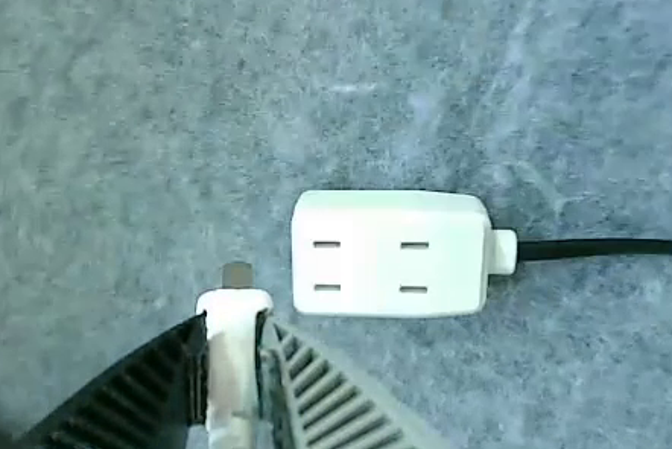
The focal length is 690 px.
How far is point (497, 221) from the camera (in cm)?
18.6
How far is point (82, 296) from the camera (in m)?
0.23
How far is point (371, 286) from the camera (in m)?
0.18
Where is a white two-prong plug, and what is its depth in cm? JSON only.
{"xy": [230, 394], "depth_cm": 13.2}
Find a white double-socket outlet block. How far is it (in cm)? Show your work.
Location: (389, 254)
Edge pixels: (292, 254), (516, 254)
Apparent size = 516 - 292 = 224 px
Actual size ≈ 5.7 cm
Distance from the camera = focal length · actual size / apparent size = 690 · 5.7 / 224 = 17.6 cm
